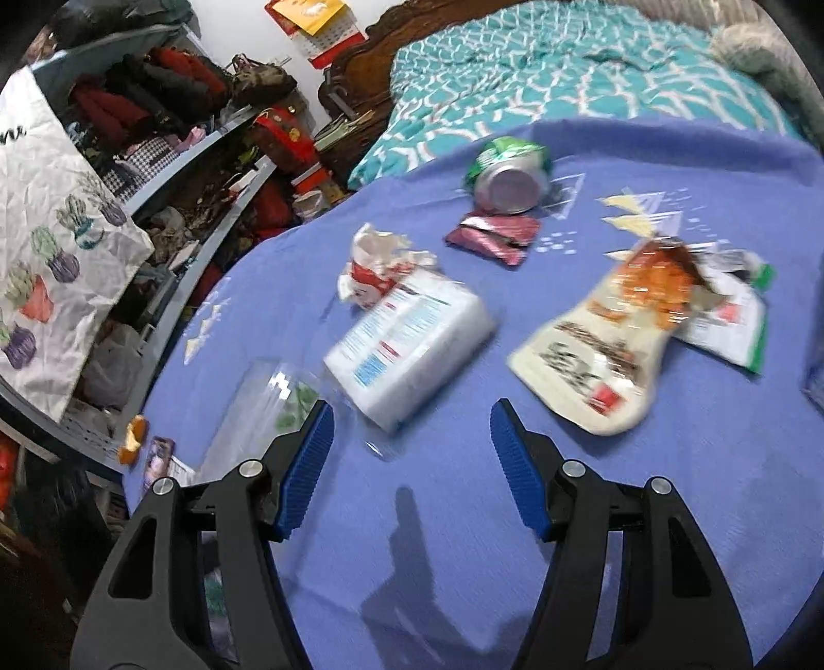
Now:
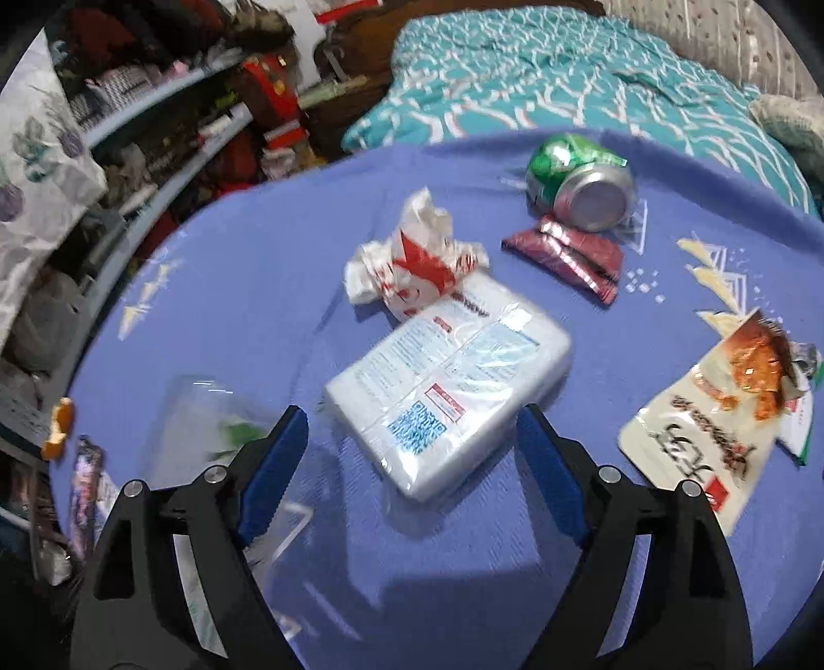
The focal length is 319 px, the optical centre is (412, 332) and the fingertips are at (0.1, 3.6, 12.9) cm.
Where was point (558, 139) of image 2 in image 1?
[489, 146]
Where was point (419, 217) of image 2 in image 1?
[358, 245]
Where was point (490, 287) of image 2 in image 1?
[423, 277]
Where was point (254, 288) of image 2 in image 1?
[281, 308]
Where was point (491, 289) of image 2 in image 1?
[424, 278]
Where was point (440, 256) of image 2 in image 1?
[371, 268]
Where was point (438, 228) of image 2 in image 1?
[380, 247]
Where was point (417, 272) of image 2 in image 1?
[359, 280]
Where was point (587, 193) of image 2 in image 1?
[497, 184]
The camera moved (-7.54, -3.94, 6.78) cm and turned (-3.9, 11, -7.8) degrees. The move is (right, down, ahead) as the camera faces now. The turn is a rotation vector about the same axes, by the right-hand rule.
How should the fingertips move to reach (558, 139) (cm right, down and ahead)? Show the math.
Match in image 1: (489, 146)
Lens distortion: too large to triangulate
Depth ~ 22.4 cm
Right of the camera ~ 13.1 cm
Down from the camera ~ -17.2 cm
From the fingertips = (right, down, depth) - fingertips = (13.1, -17.2, 22.4) - (0.1, 3.6, 12.9) = (13.0, -20.8, 9.5) cm
If I closed now, would that point be between the fingertips? no
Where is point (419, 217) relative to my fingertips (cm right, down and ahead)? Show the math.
Match in image 1: (358, 245)
Lens distortion: small
With the camera's turn undone = (358, 245) rotated by (3.9, -11, 7.8) degrees = (305, 205)
Parallax in x = 305 - 419 = -114 px
Pixels from centre = 305 - 412 = -107 px
Depth = (focal length * move right - pixels from centre * move ahead) / parallax = (319 * (-7.54) - (-107) * 6.78) / (-114) = (-2405.26 - (-725.46)) / (-114) = -1679.8 / (-114) = 14.7 cm
Right of the camera ~ 0.4 cm
Down from the camera ~ -5.5 cm
From the fingertips = (right, down, depth) - fingertips = (0.4, -5.5, 14.7) - (0.1, 3.6, 12.9) = (0.3, -9.1, 1.8) cm
If I closed now, would that point be between the fingertips? no
